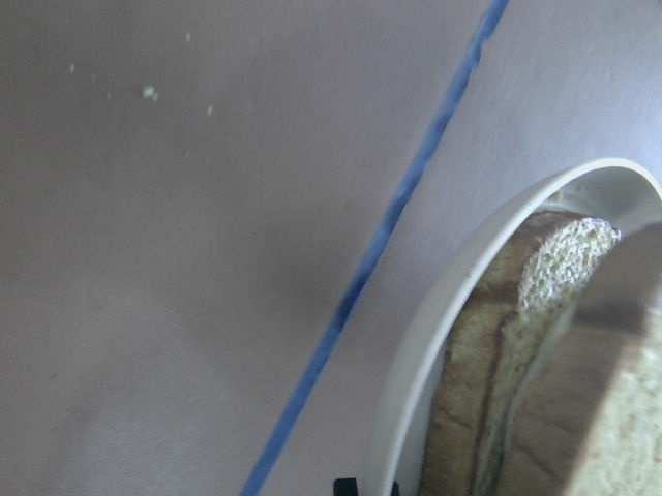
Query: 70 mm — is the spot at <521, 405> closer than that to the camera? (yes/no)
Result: No.
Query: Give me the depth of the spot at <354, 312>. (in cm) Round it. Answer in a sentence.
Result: Seen from the camera, the spot at <354, 312> lies at a depth of 25 cm.
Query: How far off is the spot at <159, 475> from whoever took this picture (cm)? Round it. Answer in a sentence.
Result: Seen from the camera, the spot at <159, 475> lies at a depth of 22 cm.
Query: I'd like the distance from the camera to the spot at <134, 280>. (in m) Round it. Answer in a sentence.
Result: The spot at <134, 280> is at a depth of 0.19 m.
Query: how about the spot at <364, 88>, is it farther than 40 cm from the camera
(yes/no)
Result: No.
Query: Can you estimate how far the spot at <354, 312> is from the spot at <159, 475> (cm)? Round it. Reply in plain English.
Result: Straight-line distance, the spot at <159, 475> to the spot at <354, 312>: 12 cm.
